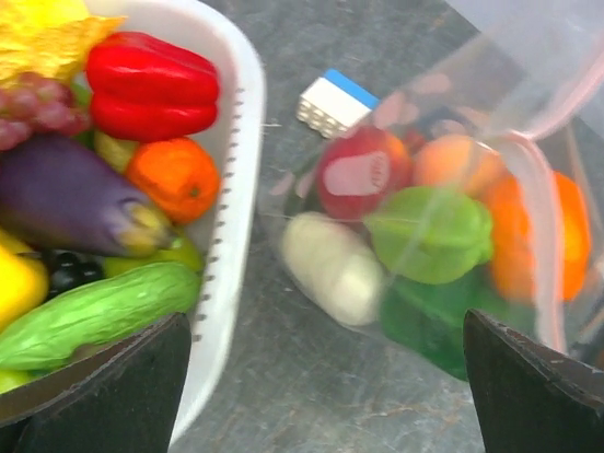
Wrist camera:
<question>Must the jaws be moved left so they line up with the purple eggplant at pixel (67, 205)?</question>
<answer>Yes</answer>
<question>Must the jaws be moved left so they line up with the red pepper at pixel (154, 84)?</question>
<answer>Yes</answer>
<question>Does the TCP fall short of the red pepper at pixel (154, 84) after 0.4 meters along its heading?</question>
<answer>No</answer>
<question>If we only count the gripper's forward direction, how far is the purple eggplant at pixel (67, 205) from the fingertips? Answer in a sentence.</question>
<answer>In the pointing direction, the distance still to close between the jaws and the purple eggplant at pixel (67, 205) is 0.137 meters.</answer>
